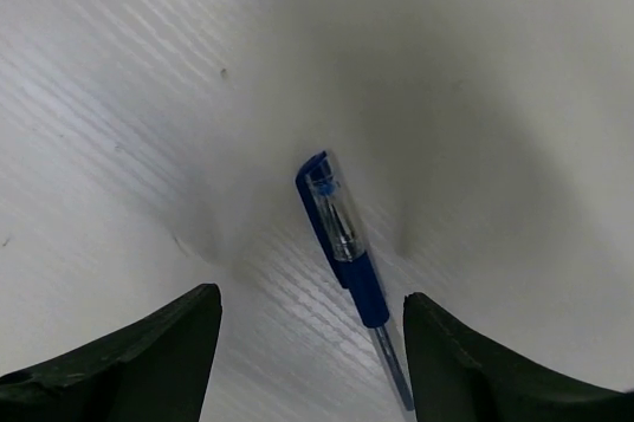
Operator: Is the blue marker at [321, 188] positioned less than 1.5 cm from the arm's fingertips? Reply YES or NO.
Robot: NO
